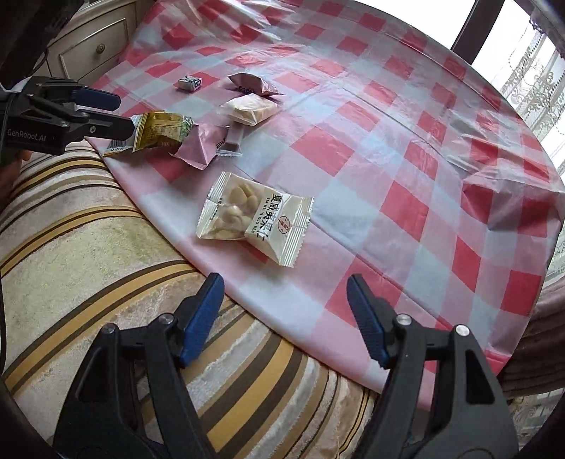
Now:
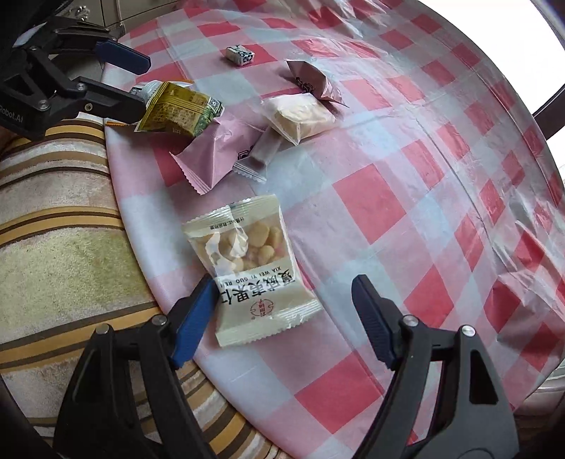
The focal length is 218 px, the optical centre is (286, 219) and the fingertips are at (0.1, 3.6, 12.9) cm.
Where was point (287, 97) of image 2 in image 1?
[238, 98]
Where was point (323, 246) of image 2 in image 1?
[299, 185]
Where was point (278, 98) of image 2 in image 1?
[232, 101]
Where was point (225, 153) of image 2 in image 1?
[208, 144]
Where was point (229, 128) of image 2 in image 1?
[205, 128]
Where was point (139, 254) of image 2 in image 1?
[163, 229]
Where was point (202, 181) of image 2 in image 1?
[199, 163]
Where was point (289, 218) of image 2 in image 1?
[267, 174]
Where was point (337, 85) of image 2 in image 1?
[271, 83]
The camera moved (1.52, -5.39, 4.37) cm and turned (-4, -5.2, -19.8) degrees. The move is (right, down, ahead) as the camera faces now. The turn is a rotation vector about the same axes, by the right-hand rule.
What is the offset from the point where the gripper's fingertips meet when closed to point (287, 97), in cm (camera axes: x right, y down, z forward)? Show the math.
Match in image 1: (238, 98)
Lens distortion: too large to triangulate
Depth ≈ 15.4 cm
Right of the camera ≈ 0.1 cm
Down from the camera ≈ -9.8 cm
Offset = (right, down, depth) − fingertips = (0.1, -9.8, 15.4) − (0.1, 3.6, 12.9) = (0.0, -13.4, 2.5) cm
Would the fingertips close on that exact spot? no
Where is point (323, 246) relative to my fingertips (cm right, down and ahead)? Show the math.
Match in image 1: (299, 185)
Lens distortion: small
Without the rotation = (299, 185) rotated by (4, 5.2, 19.8) degrees = (333, 179)
Shift in y = 179 − 246 = -67 px
Pixels from centre = 179 − 219 = -40 px
Depth = (focal length × move down − pixels from centre × move ahead) ÷ shift = (218 × (-5.39) − (-40) × 4.37) ÷ (-67) = (-1175.02 − (-174.8)) ÷ (-67) = -1000.22 ÷ (-67) = 14.9 cm
Right of the camera = (x − centre x) × depth ÷ focal length = (323 − 286) × 14.9 ÷ 218 = 2.5 cm
Down from the camera = (y − centre y) × depth ÷ focal length = (246 − 219) × 14.9 ÷ 218 = 1.8 cm
Offset = (right, down, depth) − fingertips = (2.5, 1.8, 14.9) − (0.1, 3.6, 12.9) = (2.4, -1.8, 2.0) cm
Would the fingertips close on that exact spot? no
